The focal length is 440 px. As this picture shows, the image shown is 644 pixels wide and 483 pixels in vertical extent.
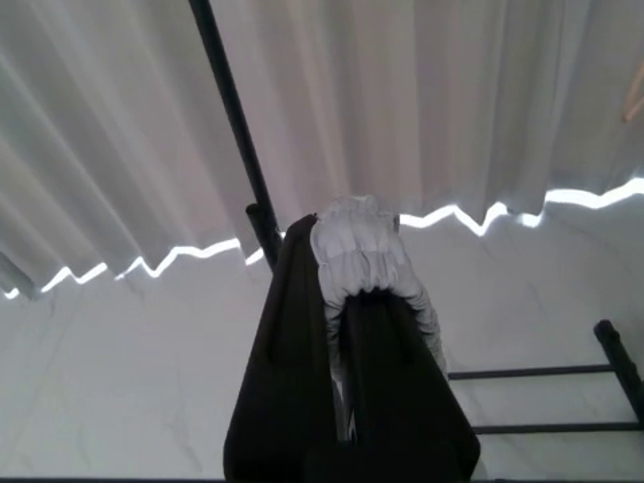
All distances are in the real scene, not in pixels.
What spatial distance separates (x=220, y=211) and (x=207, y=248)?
19.7 centimetres

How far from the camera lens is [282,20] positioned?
3.508 ft

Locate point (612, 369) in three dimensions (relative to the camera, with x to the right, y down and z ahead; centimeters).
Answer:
(71.0, 31.6, 112.2)

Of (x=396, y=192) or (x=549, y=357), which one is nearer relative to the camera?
(x=549, y=357)

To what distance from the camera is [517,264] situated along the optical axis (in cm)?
139.6

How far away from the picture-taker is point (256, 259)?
61.55 inches

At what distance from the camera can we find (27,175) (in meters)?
1.321

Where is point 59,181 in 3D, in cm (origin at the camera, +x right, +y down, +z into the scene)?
(-85.3, -19.4, 134.7)

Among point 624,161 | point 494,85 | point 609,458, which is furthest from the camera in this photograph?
point 624,161

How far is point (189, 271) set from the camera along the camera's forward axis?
1.587m

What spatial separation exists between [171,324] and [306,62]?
94.0 cm

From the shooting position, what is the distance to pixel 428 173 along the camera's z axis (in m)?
1.423

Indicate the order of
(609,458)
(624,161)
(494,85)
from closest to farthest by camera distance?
1. (609,458)
2. (494,85)
3. (624,161)

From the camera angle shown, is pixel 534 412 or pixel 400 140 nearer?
pixel 534 412

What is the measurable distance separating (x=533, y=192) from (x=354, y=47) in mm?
748

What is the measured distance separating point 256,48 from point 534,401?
1.129 m

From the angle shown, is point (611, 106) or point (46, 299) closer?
point (611, 106)

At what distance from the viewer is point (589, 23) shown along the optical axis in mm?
1104

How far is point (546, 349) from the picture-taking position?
1202mm

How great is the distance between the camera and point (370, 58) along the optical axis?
1.152m

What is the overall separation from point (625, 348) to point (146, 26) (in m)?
1.458

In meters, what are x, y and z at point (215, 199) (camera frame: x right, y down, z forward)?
(-0.364, -0.143, 1.464)

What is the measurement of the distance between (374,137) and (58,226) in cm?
114.5
